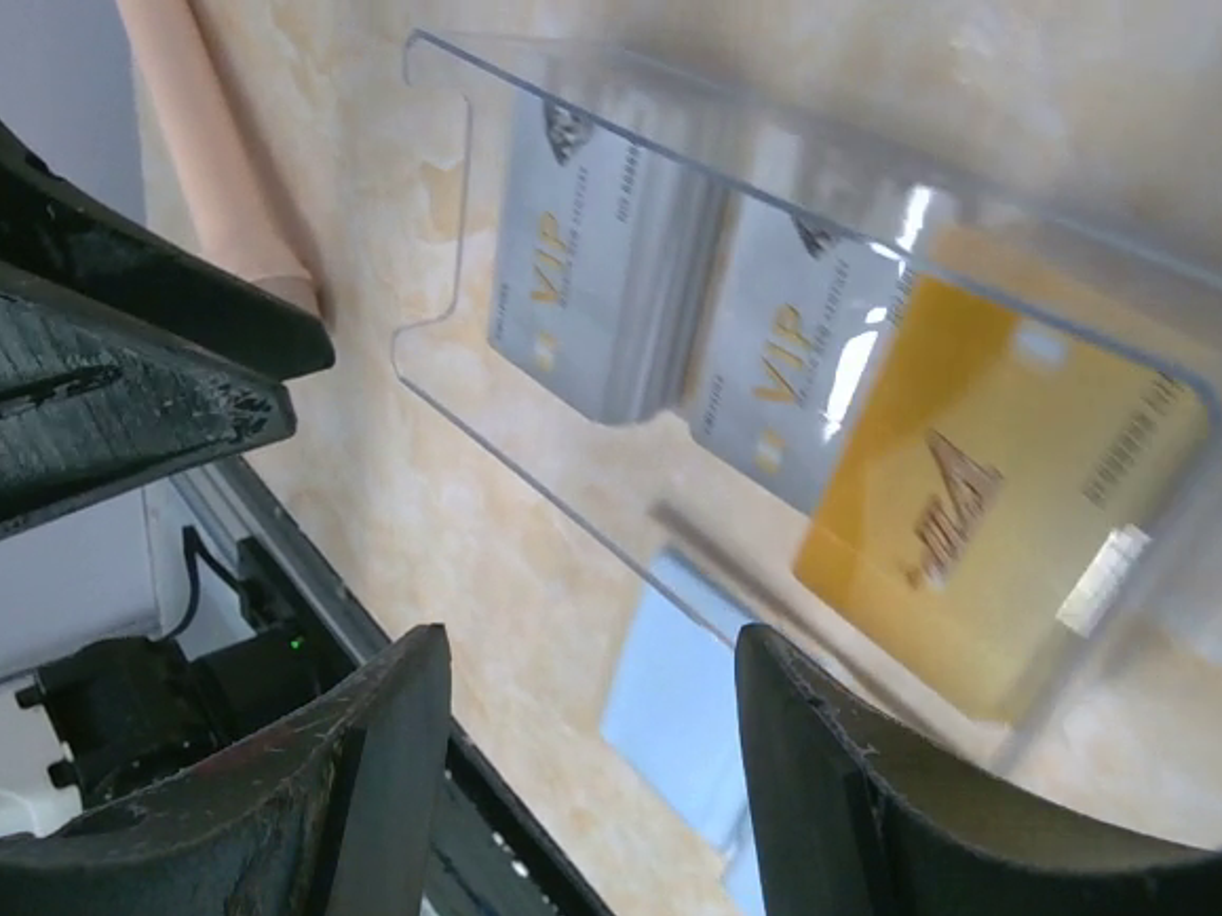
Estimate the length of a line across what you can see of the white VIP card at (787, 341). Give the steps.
Real size ≈ 6.8 cm
Opposite edges: (740, 470), (829, 231)
Size in pixels = √((829 - 740)² + (470 - 231)²) = 255 px
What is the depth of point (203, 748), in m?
0.49
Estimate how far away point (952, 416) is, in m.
0.17
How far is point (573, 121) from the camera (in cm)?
23.2
